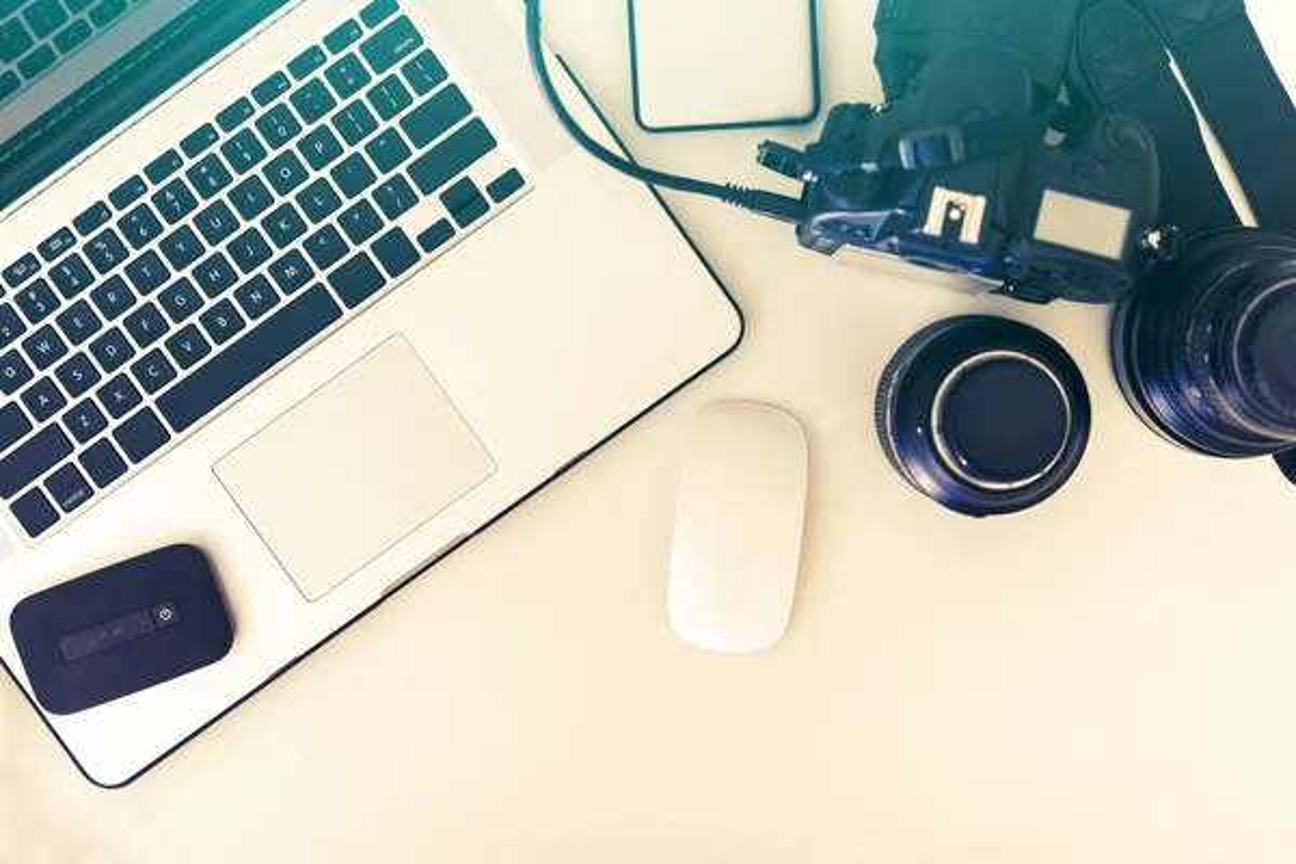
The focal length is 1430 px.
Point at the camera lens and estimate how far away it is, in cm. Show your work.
Location: (983, 415)
Opposite edges: (880, 387), (1087, 441)
Span in the image = √((1087 − 880)² + (441 − 387)²) = 214 px
True span ≈ 8.9 cm
Distance = focal length × true span ÷ span in the image = 1430 × 8.9 ÷ 214 = 59.5 cm
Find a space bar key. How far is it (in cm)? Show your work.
Location: (249, 359)
Opposite edges: (167, 417), (331, 299)
Span in the image = √((331 − 167)² + (417 − 299)²) = 202 px
True span ≈ 9.1 cm
Distance = focal length × true span ÷ span in the image = 1430 × 9.1 ÷ 202 = 64.4 cm
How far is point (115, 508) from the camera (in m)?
0.648
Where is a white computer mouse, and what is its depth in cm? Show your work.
Location: (739, 528)
Opposite edges: (724, 651), (752, 405)
Span in the image = √((752 − 724)² + (651 − 405)²) = 248 px
True span ≈ 11.2 cm
Distance = focal length × true span ÷ span in the image = 1430 × 11.2 ÷ 248 = 64.6 cm
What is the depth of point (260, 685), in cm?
65.6
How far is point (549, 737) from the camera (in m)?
0.672
